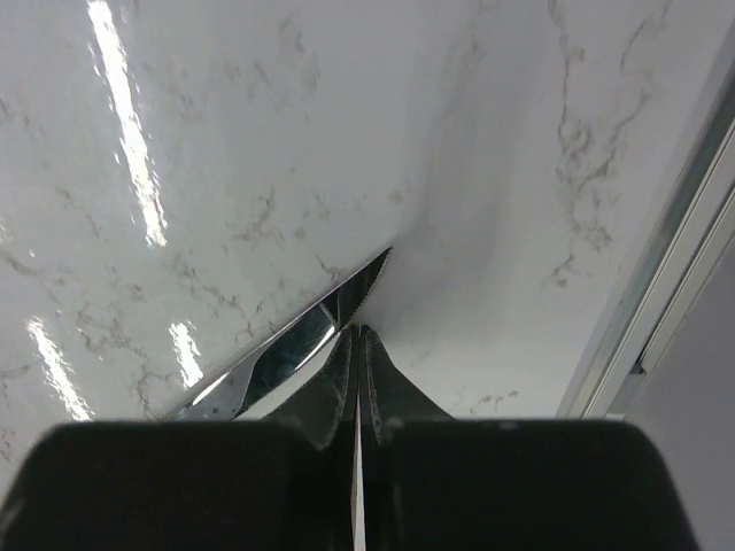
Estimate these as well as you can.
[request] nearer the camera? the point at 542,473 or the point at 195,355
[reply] The point at 542,473.
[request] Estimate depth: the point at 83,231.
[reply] 12.7 centimeters.
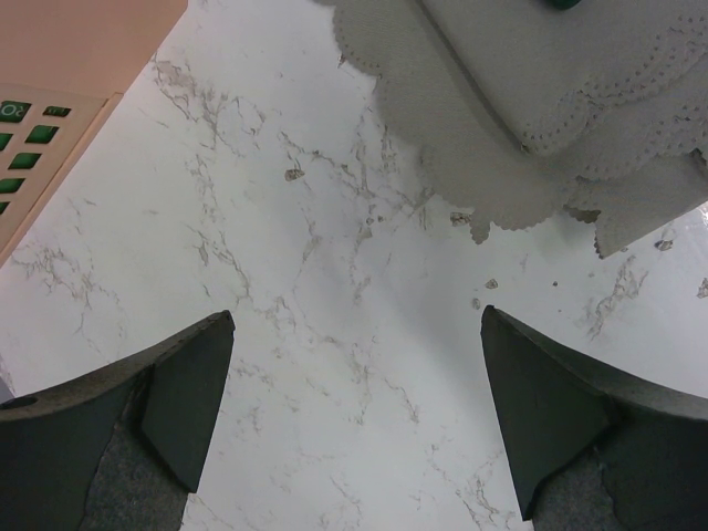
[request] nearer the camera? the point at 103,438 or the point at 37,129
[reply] The point at 103,438.
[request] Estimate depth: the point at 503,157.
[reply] 17.7 centimeters.
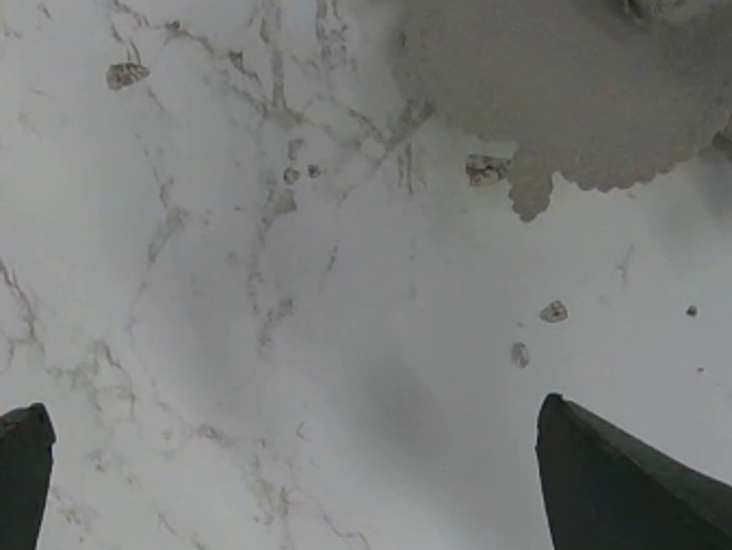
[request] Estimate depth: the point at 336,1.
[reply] 18.1 centimeters.
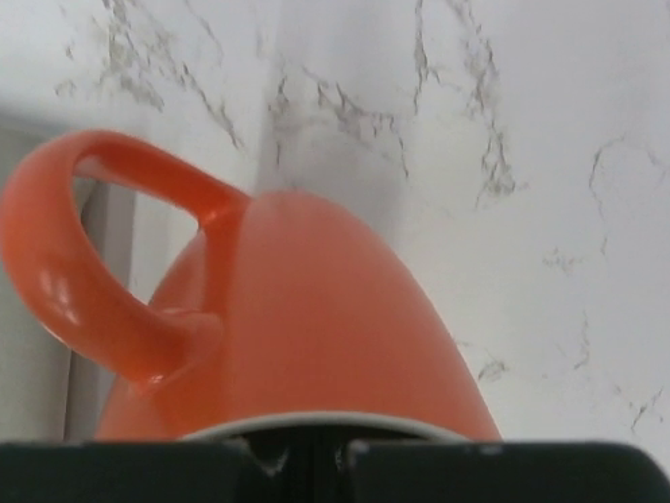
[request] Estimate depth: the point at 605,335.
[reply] 21.2 centimeters.
